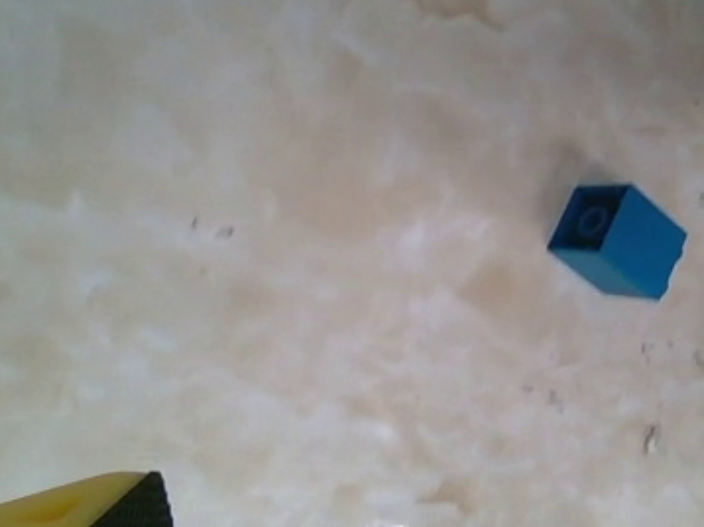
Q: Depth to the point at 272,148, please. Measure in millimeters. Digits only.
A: 257
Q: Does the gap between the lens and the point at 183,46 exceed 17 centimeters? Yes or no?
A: Yes.
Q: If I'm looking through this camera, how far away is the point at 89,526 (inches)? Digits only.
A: 3.1
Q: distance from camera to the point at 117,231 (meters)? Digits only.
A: 0.238
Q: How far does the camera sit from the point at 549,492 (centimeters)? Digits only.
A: 31.4
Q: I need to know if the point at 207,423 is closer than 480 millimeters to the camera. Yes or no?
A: Yes.
